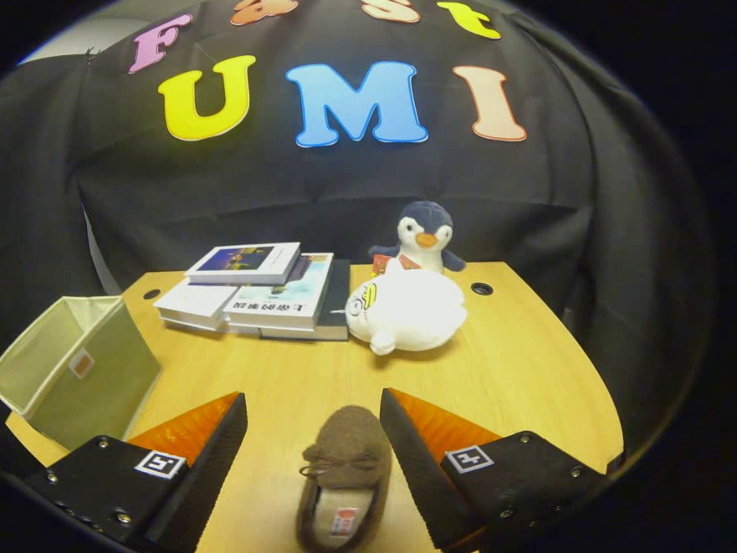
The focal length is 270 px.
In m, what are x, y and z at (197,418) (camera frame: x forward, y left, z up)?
(0.089, 0.073, -0.074)

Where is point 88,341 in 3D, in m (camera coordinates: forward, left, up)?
(0.193, 0.337, -0.090)

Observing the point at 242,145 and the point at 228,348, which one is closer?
the point at 228,348

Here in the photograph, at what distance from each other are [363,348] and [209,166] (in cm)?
70.5

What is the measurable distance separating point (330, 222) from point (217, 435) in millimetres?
727

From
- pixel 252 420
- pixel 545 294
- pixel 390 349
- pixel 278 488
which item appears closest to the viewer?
pixel 278 488

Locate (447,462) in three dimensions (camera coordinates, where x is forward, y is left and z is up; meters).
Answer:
(0.070, -0.031, -0.070)

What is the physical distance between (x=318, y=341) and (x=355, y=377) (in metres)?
0.108

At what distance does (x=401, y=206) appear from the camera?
74.0 centimetres

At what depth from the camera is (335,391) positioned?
0.353 meters

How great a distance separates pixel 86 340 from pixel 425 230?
55.2 centimetres

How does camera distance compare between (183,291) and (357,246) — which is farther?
(357,246)

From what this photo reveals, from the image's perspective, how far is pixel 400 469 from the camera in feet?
0.784

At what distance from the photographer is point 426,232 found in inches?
18.71

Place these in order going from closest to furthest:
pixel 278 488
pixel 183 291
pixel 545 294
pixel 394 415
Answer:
pixel 394 415 → pixel 278 488 → pixel 183 291 → pixel 545 294

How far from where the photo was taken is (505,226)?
75.1 cm

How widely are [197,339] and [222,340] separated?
0.058m

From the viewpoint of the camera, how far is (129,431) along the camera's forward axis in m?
0.221

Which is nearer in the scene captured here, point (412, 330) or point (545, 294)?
point (412, 330)

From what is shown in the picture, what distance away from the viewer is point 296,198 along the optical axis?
2.363 feet

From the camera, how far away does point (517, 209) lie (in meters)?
0.720

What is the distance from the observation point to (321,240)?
2.578 ft

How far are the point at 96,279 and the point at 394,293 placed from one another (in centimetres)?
118.1
